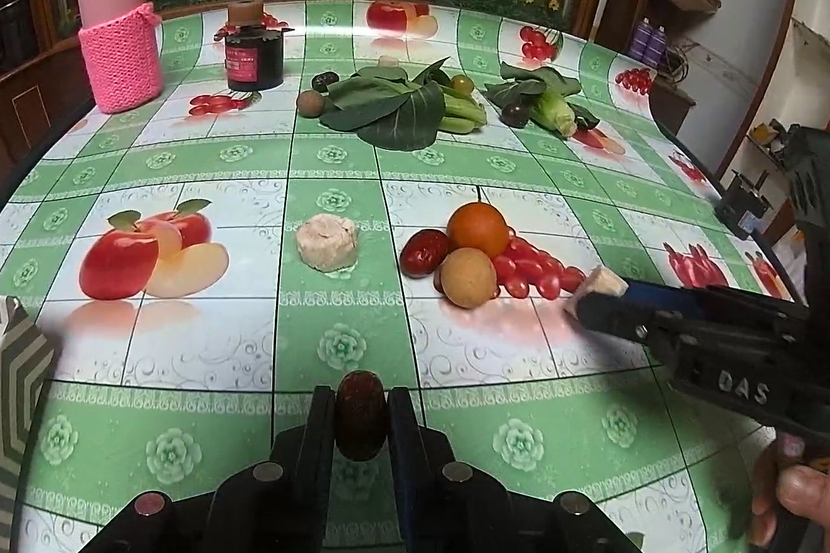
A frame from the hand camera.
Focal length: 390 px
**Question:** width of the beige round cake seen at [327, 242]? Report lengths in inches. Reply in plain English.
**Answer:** In reality, the beige round cake seen at [327, 242] is 1.1 in wide.

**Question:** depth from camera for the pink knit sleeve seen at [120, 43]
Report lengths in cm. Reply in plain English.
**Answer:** The pink knit sleeve seen at [120, 43] appears at a camera distance of 23.9 cm.

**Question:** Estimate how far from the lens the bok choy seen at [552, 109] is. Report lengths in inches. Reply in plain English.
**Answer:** In this image, the depth of the bok choy seen at [552, 109] is roughly 11.9 in.

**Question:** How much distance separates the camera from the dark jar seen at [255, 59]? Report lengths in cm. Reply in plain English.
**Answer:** In camera coordinates, the dark jar seen at [255, 59] has a depth of 29.2 cm.

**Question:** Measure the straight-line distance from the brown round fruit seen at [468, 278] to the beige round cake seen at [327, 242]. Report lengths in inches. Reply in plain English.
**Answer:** In the real scene, the brown round fruit seen at [468, 278] and the beige round cake seen at [327, 242] are separated by 2.6 in, point to point.

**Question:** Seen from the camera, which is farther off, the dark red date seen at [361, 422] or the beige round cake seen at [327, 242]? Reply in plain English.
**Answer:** Of the two, the dark red date seen at [361, 422] and the beige round cake seen at [327, 242], the farther is the beige round cake.

